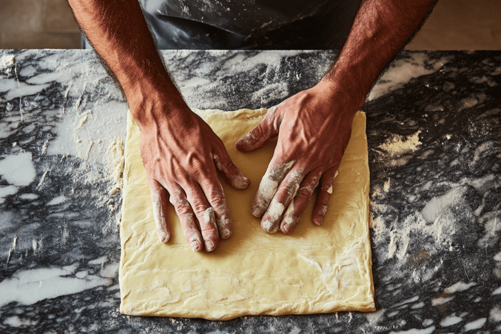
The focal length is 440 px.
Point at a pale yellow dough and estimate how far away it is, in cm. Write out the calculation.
Pixel: (249, 249)
Endpoints: (123, 251), (368, 235)
Apparent size = √((368 - 123)² + (251 - 235)²) = 246 px
Real size ≈ 32.0 cm
Depth = focal length × real size / apparent size = 440 × 32.0 / 246 = 57.2 cm
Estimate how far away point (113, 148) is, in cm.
65.3
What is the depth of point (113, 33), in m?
0.610
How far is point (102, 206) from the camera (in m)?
0.620
